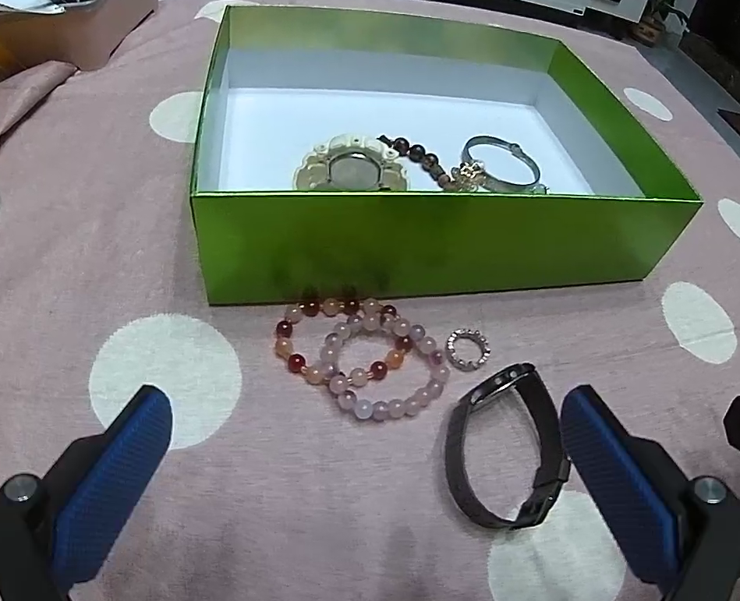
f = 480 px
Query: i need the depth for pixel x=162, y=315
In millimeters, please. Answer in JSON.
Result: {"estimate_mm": 218}
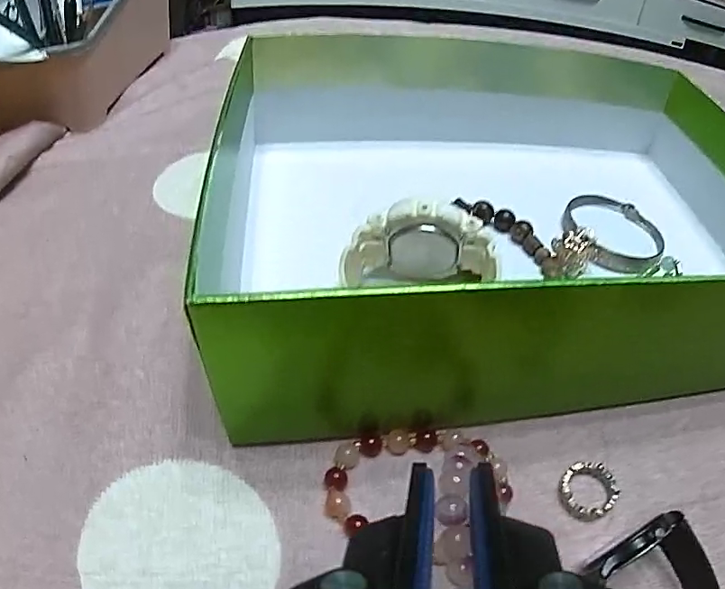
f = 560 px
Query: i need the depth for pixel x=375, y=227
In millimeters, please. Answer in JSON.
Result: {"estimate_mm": 227}
